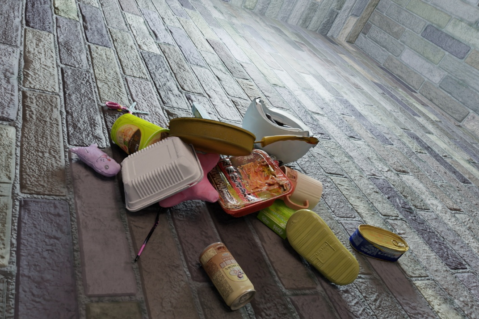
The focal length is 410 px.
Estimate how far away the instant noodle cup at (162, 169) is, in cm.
85.3
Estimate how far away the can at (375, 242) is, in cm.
105.1
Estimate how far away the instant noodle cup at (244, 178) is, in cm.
97.4
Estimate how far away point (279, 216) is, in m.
1.010
